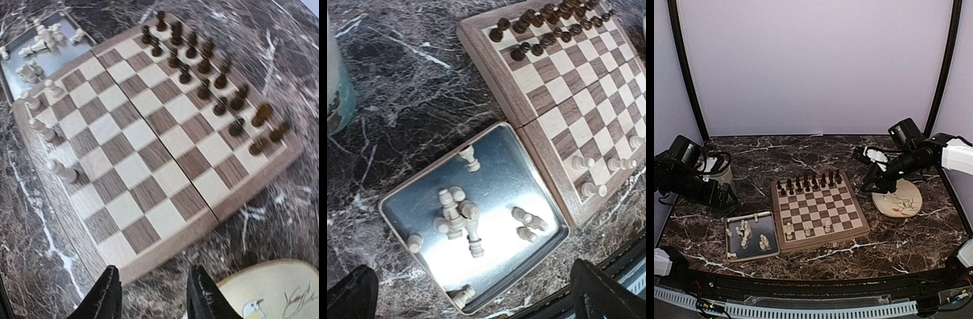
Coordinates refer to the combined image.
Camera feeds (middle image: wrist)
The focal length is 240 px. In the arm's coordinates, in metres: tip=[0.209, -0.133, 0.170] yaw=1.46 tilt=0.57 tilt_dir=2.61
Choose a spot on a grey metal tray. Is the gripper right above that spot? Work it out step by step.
Grey metal tray: at (510, 173)
Going straight down, the gripper lands at: (436, 220)
Gap right in the picture: about 0.086 m
Gap up in the picture: about 0.047 m
Picture right, in the arm's axes = (cos(yaw), sin(yaw)) = (cos(1.46), sin(1.46)) = (0.111, 0.994)
Picture up, in the arm's axes = (-sin(yaw), cos(yaw)) = (-0.994, 0.111)
Move = gap right * picture right + gap up * picture up = 0.086 * (0.111, 0.994) + 0.047 * (-0.994, 0.111) = (-0.037, 0.091) m
Goal = tip + move = (0.209, -0.133) + (-0.037, 0.091) = (0.172, -0.042) m
Distance to move = sqrt((-0.037)^2 + 0.091^2) = 0.098 m
Lined up (within 0.02 m)? 0.098 >= 0.02, so no
